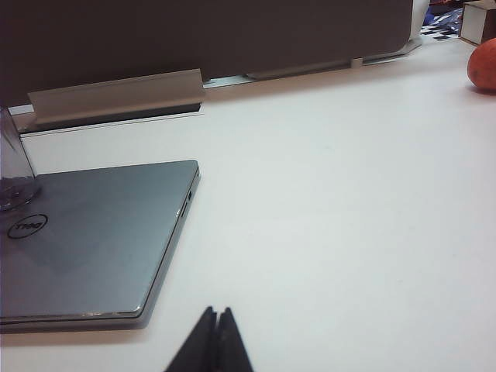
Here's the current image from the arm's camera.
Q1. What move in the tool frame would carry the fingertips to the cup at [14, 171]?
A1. left 25.9 centimeters, down 10.9 centimeters, forward 27.2 centimeters

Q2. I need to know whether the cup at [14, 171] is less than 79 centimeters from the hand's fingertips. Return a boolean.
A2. true

